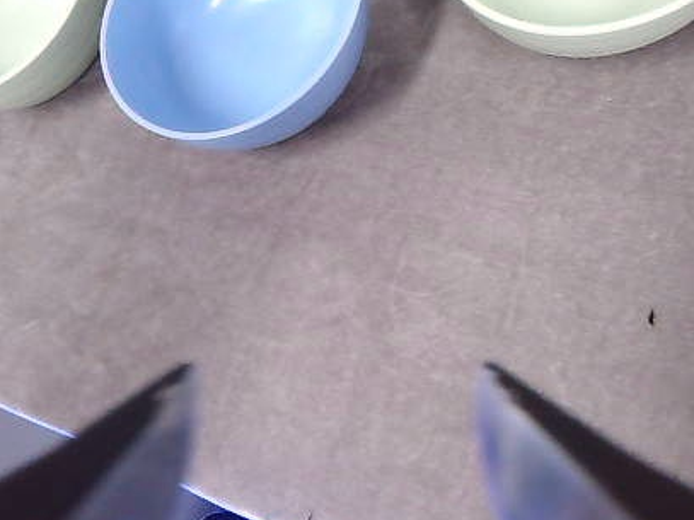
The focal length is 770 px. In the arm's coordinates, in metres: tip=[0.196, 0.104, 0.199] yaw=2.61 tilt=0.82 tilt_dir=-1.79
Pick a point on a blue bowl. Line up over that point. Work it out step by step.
Blue bowl: at (236, 19)
Where the gripper would land: (492, 484)
Error right in the picture ≈ -0.118 m
Error up in the picture ≈ 0.242 m
Picture right, in the arm's axes = (cos(yaw), sin(yaw)) = (cos(2.61), sin(2.61)) = (-0.862, 0.507)
Picture up, in the arm's axes = (-sin(yaw), cos(yaw)) = (-0.507, -0.862)
Move = error right × picture right + error up × picture up = -0.118 × (-0.862, 0.507) + 0.242 × (-0.507, -0.862) = (-0.021, -0.268) m
Target = tip + move = (0.196, 0.104) + (-0.021, -0.268) = (0.175, -0.164) m
Length of the move = √((-0.021)² + (-0.268)²) = 0.269 m
Lined up before the move (within 0.02 m)? 0.269 ≥ 0.02, so no
